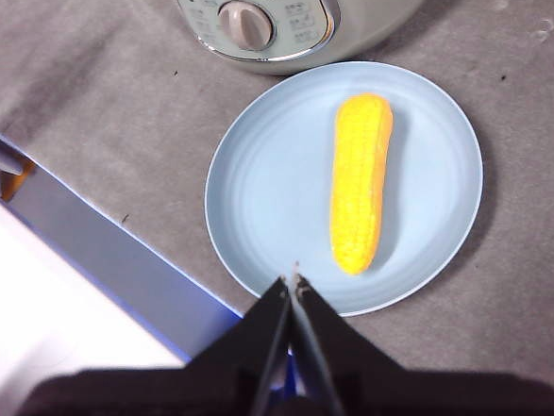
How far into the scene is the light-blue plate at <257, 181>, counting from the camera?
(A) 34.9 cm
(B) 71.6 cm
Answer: A
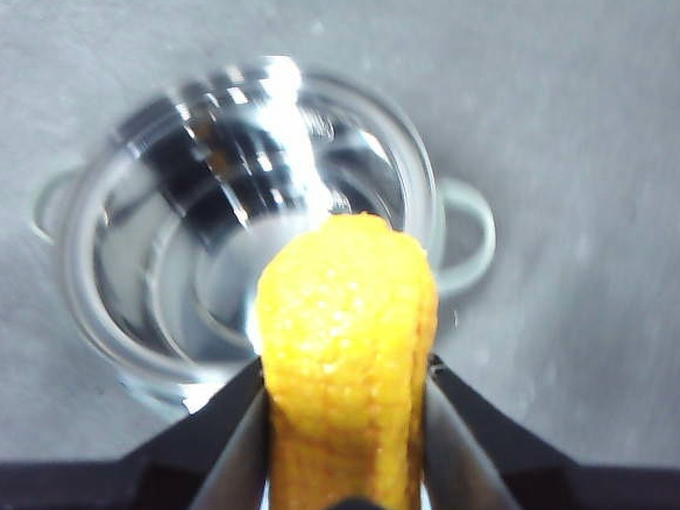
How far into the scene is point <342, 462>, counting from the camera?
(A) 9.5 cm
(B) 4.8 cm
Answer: A
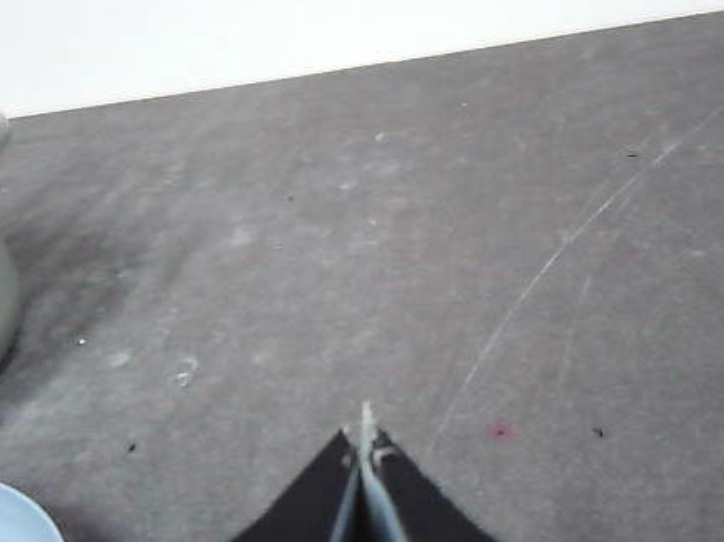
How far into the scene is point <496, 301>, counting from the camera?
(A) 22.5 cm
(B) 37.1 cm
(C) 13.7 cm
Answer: B
